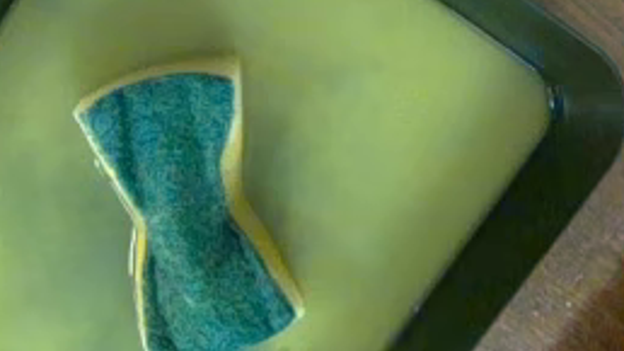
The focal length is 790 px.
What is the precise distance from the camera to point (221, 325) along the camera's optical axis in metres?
0.245

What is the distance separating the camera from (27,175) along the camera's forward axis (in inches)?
10.16

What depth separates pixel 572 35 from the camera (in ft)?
0.761

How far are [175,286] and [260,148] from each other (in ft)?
0.182

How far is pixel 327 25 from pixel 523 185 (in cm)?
8.5

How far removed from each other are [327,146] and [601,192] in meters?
0.099

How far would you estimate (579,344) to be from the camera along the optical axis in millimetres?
294

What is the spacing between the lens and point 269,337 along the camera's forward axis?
0.277m

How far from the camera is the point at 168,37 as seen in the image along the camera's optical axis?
0.844ft

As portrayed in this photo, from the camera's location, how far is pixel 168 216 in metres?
0.240

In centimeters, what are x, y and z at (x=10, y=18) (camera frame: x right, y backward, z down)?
(-9.9, -24.9, -5.2)

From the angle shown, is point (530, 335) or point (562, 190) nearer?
point (562, 190)

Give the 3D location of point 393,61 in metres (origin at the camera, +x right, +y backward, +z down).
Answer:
(0.026, -0.267, -0.038)

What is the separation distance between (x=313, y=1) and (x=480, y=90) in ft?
0.210

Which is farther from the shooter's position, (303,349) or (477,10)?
(303,349)

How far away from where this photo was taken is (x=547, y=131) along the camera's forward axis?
27.5 cm

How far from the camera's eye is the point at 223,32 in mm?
259

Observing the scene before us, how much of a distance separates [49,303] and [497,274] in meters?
0.150

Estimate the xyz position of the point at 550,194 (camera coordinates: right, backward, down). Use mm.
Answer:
(74, -256, 6)

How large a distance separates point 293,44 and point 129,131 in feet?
0.210

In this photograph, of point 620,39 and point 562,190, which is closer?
point 562,190
